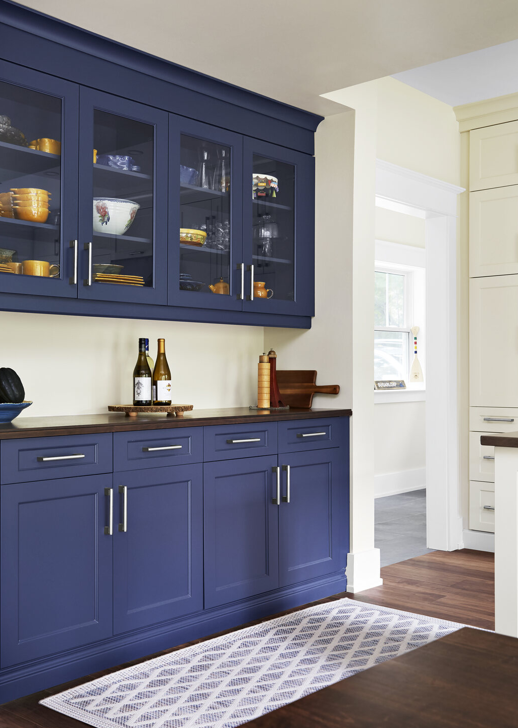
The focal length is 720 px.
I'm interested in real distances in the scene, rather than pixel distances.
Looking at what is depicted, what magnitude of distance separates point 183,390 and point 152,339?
0.32 metres

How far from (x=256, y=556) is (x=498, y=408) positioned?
87.3 inches

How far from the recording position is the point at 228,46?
9.70ft

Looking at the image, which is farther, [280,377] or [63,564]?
[280,377]

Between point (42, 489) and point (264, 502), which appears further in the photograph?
point (264, 502)

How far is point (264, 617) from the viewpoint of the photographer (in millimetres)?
3325

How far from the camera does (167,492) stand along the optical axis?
9.48 ft

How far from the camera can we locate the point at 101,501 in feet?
8.70

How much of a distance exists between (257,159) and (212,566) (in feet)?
6.45

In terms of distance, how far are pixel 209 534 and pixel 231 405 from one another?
1.01 meters

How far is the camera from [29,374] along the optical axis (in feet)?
9.74

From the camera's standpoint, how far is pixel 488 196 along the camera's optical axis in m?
4.81

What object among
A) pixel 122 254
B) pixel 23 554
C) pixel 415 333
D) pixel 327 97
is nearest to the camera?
pixel 23 554

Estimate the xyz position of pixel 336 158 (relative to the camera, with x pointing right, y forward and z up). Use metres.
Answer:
(0.41, 3.84, 1.09)

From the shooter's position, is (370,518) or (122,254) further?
(370,518)

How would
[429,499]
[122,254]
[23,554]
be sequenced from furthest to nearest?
[429,499], [122,254], [23,554]

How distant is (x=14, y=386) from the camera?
2648 mm

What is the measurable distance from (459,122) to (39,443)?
3.77 m

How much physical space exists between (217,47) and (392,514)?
4.03 meters

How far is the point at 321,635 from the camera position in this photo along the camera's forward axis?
3041mm

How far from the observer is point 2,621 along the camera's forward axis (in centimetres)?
235

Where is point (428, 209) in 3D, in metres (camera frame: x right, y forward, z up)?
(1.09, 4.65, 0.99)

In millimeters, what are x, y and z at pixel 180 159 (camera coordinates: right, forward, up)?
(-346, 3197, 906)
